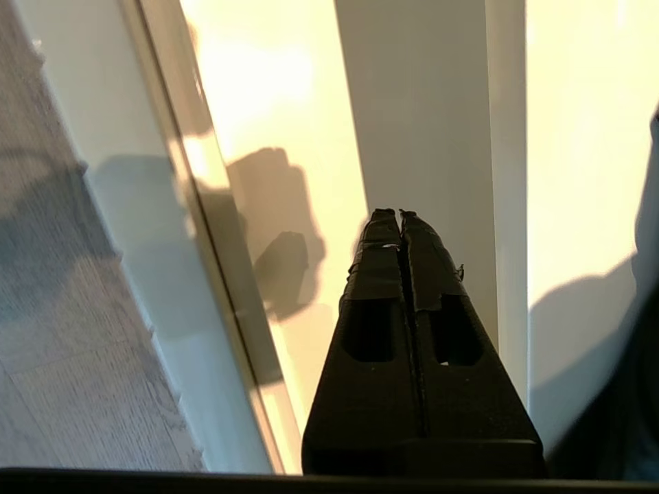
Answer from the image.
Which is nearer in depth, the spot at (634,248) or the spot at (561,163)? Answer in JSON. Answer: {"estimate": "spot at (561,163)"}
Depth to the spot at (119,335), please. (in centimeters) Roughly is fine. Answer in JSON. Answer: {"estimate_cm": 55}
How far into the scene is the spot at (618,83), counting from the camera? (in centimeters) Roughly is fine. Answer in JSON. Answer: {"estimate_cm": 13}
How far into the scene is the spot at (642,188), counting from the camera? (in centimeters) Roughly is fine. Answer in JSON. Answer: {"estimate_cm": 15}
